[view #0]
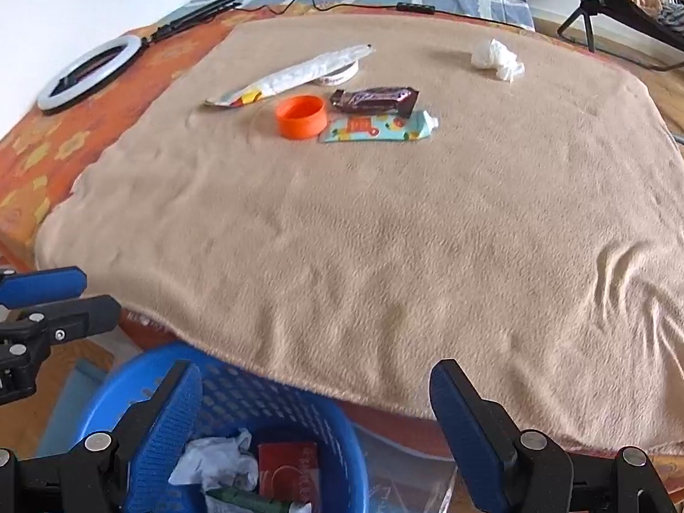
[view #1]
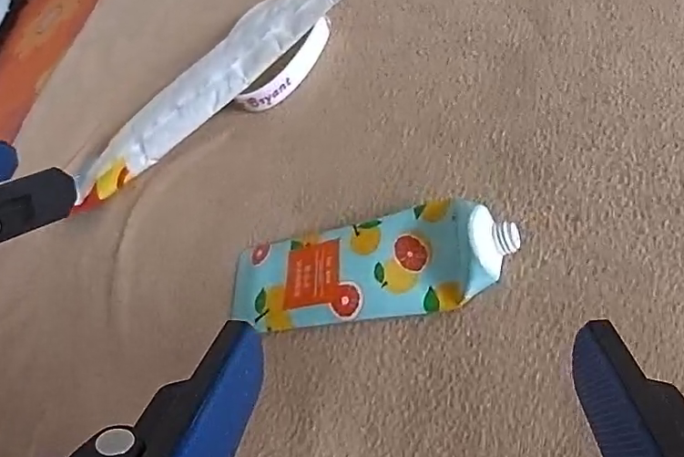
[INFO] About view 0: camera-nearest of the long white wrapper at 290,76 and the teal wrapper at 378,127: the teal wrapper
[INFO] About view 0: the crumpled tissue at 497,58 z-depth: 342 millimeters
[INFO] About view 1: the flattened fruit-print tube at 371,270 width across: 34 millimeters
